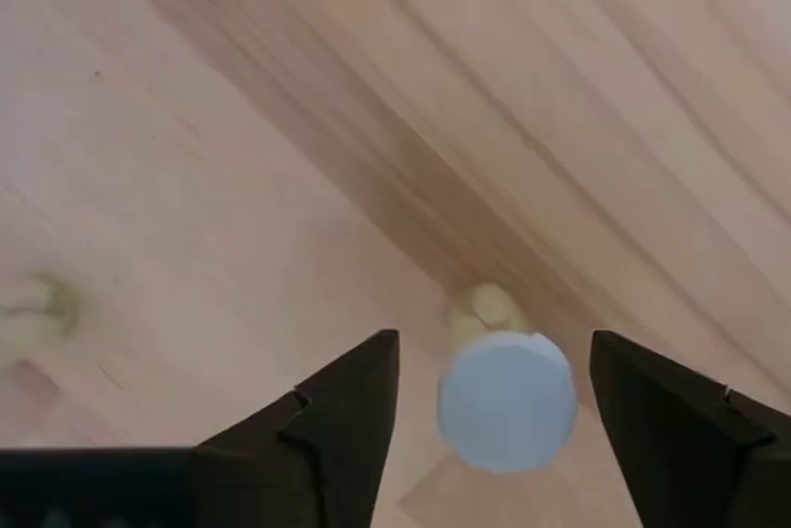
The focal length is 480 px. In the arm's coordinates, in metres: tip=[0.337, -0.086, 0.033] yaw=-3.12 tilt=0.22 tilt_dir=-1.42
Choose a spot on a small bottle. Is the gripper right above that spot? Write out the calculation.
Small bottle: pixel (504, 393)
Going straight down, the gripper lands at: (502, 347)
Gap right in the picture ~ -0.001 m
Gap up in the picture ~ -0.002 m
Picture right, in the arm's axes = (cos(yaw), sin(yaw)) = (cos(-3.12), sin(-3.12)) = (-1.000, -0.022)
Picture up, in the arm's axes = (-sin(yaw), cos(yaw)) = (0.022, -1.000)
Move = gap right * picture right + gap up * picture up = -0.001 * (-1.000, -0.022) + (-0.002) * (0.022, -1.000) = (0.001, 0.002) m
New position = tip + move = (0.337, -0.086) + (0.001, 0.002) = (0.338, -0.084) m
Length of the move = sqrt(0.001**2 + 0.002**2) = 0.002 m
Lined up (within 0.02 m)? 0.002 < 0.02, so yes
